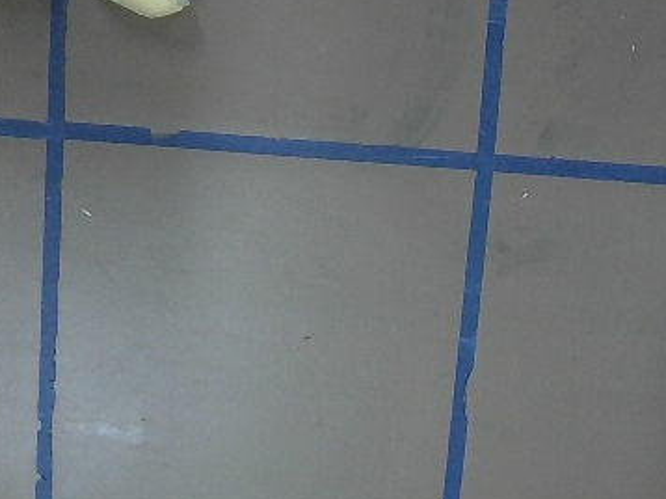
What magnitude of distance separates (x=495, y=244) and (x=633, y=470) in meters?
0.157

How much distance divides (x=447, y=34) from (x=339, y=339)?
7.24 inches

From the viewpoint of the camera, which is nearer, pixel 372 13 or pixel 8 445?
pixel 372 13

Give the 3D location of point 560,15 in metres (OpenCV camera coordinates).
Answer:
(0.125, -0.128, 0.464)

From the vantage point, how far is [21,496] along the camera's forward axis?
534 mm

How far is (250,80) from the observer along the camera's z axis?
0.485 m

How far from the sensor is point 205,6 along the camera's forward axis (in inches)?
18.99

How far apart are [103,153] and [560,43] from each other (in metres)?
0.265

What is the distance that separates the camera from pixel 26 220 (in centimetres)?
50.8

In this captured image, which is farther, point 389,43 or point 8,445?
point 8,445

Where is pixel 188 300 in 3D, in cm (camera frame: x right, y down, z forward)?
(-8.3, 3.0, 50.7)

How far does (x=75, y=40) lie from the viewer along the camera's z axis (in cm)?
49.1

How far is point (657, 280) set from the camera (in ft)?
1.573

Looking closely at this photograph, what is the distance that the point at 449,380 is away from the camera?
49.9cm

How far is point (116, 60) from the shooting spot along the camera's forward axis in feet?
1.610

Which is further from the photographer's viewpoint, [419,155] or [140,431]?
[140,431]

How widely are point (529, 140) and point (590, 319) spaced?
0.109 metres

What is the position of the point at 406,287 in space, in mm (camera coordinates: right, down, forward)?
(42, 22, 494)

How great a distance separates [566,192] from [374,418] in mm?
171

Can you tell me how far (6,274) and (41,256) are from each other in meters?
0.024

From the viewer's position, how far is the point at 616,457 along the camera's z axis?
19.56 inches
